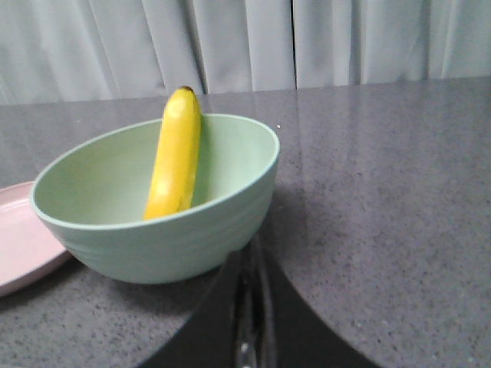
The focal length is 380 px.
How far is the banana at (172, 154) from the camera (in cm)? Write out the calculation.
Physical size ≈ 4.0 cm
Edge pixels: (156, 151), (198, 159)
Size in the image = √((198 - 156)² + (159 - 151)²) = 43 px
Depth = focal length × physical size / size in the image = 380 × 4.0 / 43 = 35.3 cm
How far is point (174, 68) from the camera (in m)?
0.797
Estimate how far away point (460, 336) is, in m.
0.243
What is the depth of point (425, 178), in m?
0.411
